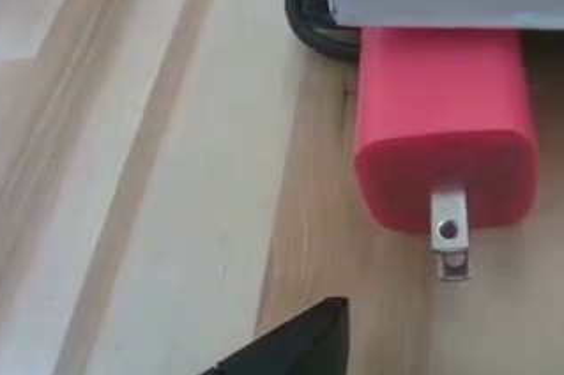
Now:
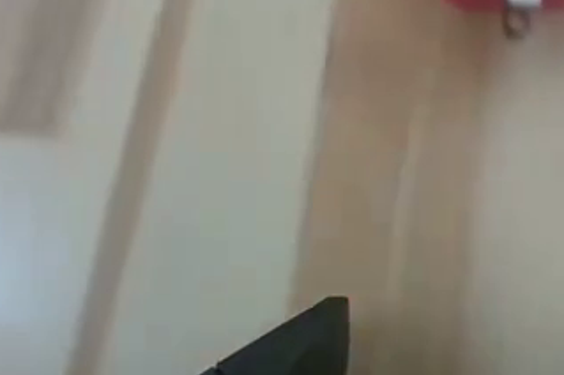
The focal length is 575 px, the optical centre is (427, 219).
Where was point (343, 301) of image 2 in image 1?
on the gripper
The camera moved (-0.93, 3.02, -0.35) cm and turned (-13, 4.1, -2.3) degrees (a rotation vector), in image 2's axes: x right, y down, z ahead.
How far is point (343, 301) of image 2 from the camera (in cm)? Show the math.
Same point in image 1: it moves with the camera, so can't triangulate
Depth by eye: about 10.3 cm
